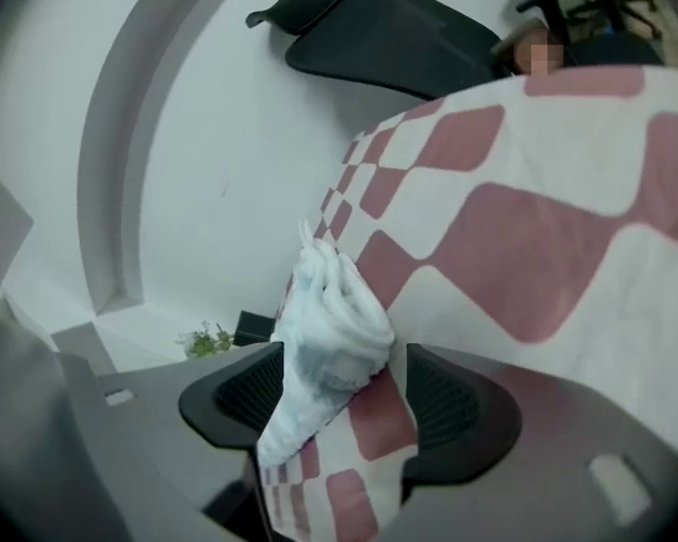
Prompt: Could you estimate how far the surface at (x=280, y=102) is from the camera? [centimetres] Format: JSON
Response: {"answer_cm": 37.9}

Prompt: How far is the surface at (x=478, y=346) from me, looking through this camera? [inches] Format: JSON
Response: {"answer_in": 2.9}

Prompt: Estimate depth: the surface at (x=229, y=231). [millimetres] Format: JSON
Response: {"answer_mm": 537}

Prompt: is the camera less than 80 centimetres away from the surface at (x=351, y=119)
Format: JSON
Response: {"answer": true}

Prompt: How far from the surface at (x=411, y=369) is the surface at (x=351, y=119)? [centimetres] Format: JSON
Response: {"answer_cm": 59.1}

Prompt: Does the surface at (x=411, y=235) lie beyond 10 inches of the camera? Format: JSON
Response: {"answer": false}

